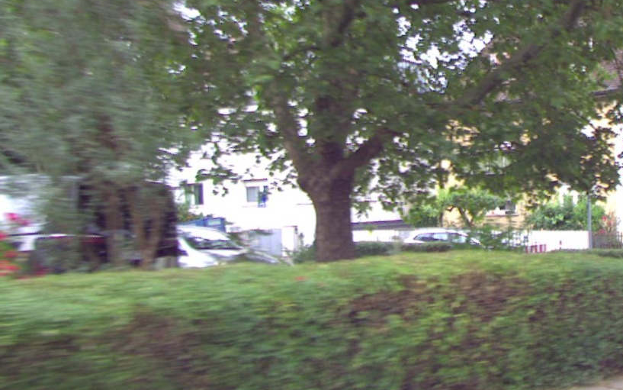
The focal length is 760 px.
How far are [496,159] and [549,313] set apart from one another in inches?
380

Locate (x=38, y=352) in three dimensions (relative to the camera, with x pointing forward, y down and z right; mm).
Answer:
(4203, 804, -1413)

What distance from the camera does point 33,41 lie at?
5804 millimetres

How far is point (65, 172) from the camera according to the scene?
663 centimetres

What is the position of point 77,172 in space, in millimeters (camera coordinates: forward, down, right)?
(6929, -181, -1980)

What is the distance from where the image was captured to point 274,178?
15.1 metres

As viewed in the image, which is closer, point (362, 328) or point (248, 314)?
point (248, 314)

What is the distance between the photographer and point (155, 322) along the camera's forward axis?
445cm

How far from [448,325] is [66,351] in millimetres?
2534

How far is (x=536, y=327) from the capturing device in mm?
5848

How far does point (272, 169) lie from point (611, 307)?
1000 centimetres

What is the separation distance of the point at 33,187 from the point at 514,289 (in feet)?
12.3

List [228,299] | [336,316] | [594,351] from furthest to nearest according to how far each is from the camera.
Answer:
[594,351] > [336,316] > [228,299]

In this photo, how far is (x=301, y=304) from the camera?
16.1 feet

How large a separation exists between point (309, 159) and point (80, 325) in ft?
26.2

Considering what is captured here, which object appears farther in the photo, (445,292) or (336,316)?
(445,292)

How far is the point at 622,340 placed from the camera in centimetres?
668

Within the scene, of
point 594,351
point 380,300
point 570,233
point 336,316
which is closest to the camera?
point 336,316

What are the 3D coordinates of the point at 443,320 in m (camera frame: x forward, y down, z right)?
(5.27, 0.86, 0.94)

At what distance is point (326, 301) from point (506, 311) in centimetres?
160

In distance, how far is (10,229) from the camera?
6314 millimetres

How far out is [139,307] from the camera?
4.43 m

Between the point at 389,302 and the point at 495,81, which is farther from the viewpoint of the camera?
the point at 495,81
